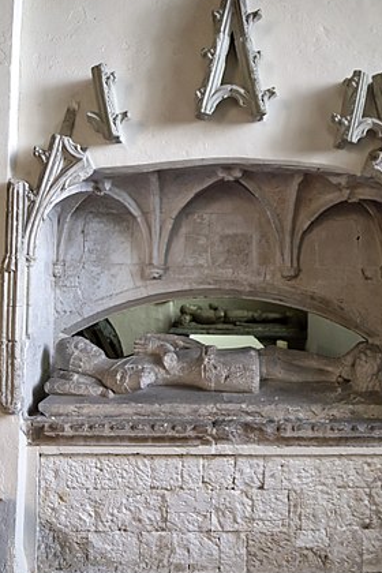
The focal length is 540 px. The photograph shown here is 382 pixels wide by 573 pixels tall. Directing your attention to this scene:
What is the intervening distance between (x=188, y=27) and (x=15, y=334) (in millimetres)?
1908

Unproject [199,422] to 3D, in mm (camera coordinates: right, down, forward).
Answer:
(49, 725, 2939)

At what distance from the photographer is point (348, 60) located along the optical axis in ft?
9.48

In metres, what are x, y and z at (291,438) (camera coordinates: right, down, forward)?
(0.54, 0.81, 2.93)

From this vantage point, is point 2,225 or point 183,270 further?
point 183,270

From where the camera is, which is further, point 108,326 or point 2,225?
point 108,326

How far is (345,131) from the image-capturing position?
2780mm

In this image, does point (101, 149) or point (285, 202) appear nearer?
point (101, 149)

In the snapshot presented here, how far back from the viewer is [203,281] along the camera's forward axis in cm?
362

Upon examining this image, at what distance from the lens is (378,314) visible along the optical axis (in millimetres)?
3543

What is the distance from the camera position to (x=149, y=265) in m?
3.56

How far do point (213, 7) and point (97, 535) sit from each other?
2949 mm

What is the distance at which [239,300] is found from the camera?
497 cm

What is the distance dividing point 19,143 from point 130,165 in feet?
2.04

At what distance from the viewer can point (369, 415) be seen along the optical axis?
9.95 feet

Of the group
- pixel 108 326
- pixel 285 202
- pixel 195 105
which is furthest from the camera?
pixel 108 326

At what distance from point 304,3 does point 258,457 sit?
2.51m

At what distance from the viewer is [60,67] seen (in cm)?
294

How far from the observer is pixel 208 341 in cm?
570

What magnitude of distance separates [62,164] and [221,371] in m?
1.46

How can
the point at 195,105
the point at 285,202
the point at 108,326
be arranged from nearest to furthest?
the point at 195,105, the point at 285,202, the point at 108,326

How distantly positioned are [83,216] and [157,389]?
125cm

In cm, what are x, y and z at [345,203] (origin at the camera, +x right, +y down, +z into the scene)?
(103, -55, 354)
